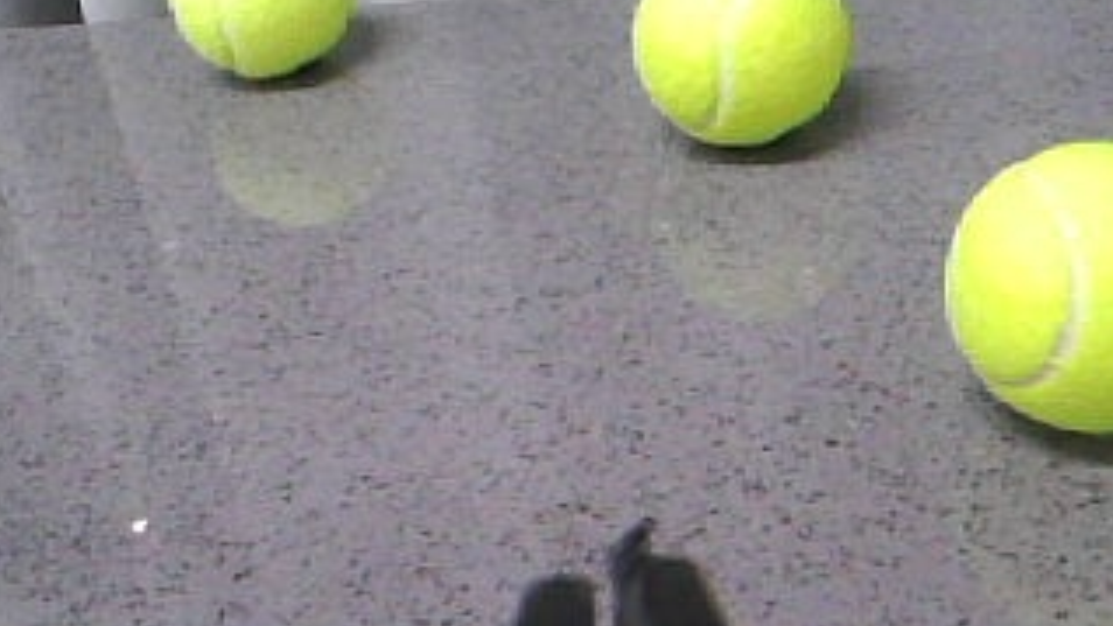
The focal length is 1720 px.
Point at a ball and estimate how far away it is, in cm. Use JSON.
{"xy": [1097, 267], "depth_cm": 36.7}
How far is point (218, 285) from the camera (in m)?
0.519
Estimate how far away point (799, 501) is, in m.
0.392
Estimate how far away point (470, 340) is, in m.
0.472
